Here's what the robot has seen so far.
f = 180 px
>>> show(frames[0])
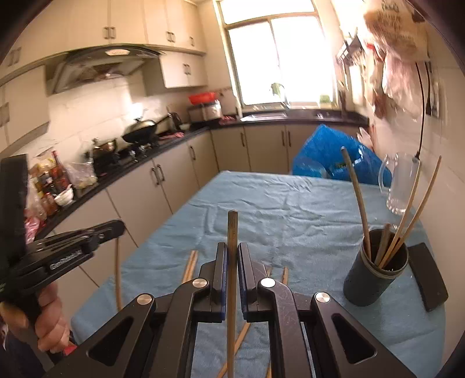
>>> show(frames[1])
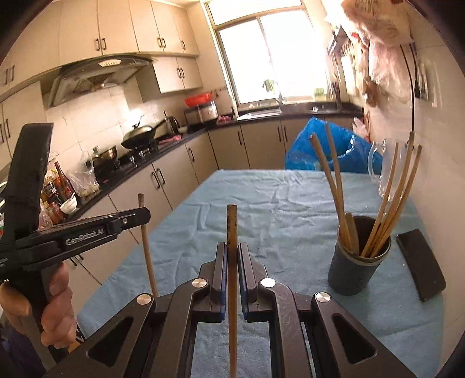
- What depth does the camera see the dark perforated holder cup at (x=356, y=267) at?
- 6.5 in
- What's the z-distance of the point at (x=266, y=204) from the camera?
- 17.9 in
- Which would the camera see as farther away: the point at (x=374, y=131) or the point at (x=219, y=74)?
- the point at (x=219, y=74)
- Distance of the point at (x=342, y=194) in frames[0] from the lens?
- 17.1 in
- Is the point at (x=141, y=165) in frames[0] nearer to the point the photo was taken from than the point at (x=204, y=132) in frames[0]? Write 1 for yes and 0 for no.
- 1
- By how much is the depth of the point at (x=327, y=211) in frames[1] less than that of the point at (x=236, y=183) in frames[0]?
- 8.9 in
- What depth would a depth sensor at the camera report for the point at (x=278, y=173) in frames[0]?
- 62.0 in
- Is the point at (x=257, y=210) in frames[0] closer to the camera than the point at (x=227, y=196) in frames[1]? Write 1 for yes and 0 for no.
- 1
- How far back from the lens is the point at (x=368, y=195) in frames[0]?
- 16.0 in
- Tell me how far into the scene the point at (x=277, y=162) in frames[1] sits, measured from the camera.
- 60.9 in
